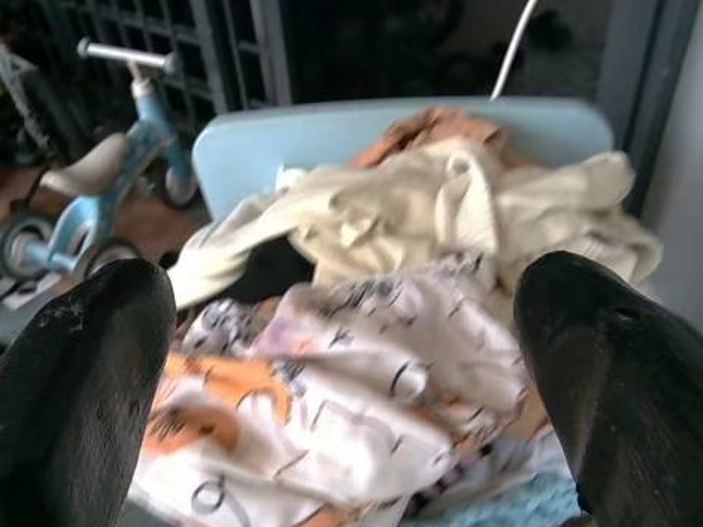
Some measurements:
Comparing point column 255, row 29 and point column 118, row 491, the smaller distance from the camera belongs to point column 118, row 491.
Comparing point column 612, row 39 and point column 248, row 73, the smaller distance from the camera belongs to point column 612, row 39.
Comparing point column 473, row 521 and point column 632, row 15, the smaller distance from the camera belongs to point column 473, row 521.
From the viewpoint of this photo, point column 697, row 148 is 75.4cm away.
Point column 473, row 521 and point column 255, row 29 are 102.1cm apart.
In the real scene, point column 118, row 491 and point column 248, row 73 are separated by 118.2cm, point to point.
